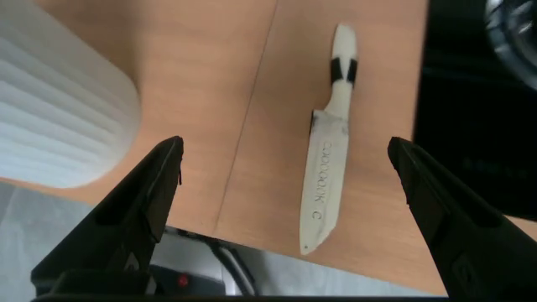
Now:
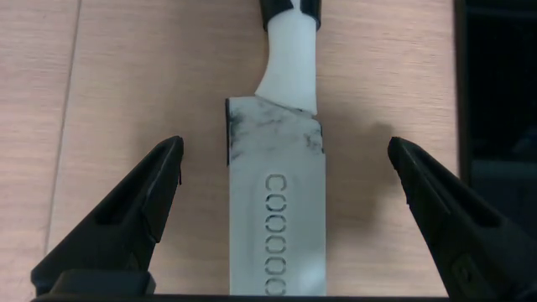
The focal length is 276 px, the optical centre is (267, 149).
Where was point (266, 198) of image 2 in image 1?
[325, 146]
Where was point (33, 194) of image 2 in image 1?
[223, 137]
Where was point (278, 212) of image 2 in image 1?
[329, 151]
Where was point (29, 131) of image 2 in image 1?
[225, 110]
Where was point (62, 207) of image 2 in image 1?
[233, 144]
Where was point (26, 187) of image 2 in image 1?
[220, 133]
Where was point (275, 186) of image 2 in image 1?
[330, 142]
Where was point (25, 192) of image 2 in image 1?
[219, 135]
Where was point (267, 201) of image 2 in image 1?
[325, 147]
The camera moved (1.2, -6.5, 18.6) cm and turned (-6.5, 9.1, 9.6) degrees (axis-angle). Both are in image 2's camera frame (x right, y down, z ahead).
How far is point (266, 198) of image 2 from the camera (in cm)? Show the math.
Match in image 1: (325, 146)
Lens distortion: small
Corrected for the turn = (325, 146) rotated by (6.5, -9.1, -9.6) degrees = (277, 109)
Shift in y = 109 − 198 = -89 px
Pixels from centre = 109 − 149 = -40 px
Depth = (focal length × move down − pixels from centre × move ahead) / shift = (276 × (-6.5) − (-40) × 18.6) / (-89) = (-1794 − (-744)) / (-89) = -1050 / (-89) = 11.8 cm
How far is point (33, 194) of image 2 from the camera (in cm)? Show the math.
Match in image 1: (223, 137)
Lens distortion: small
Corrected for the turn = (223, 137) rotated by (6.5, -9.1, -9.6) degrees = (172, 116)
Shift in x = 172 − 33 = 139 px
Pixels from centre = 172 − 267 = -95 px
Depth = (focal length × move right − pixels from centre × move ahead) / shift = (276 × 1.2 − (-95) × 18.6) / 139 = (331.2 − (-1767)) / 139 = 2098.2 / 139 = 15.1 cm
